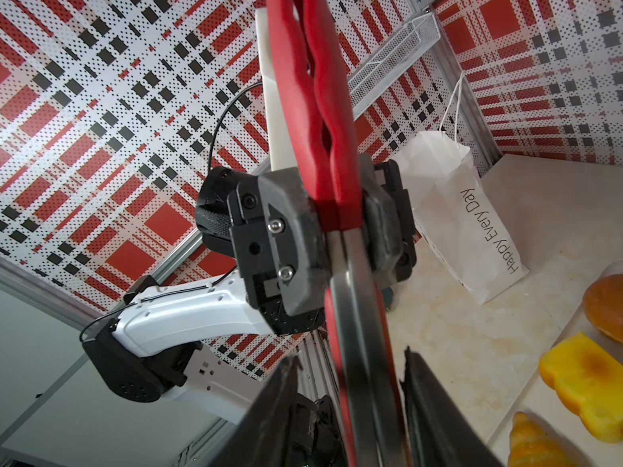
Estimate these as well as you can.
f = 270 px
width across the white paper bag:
4.7 inches
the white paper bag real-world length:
13.4 inches
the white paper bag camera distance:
17.8 inches
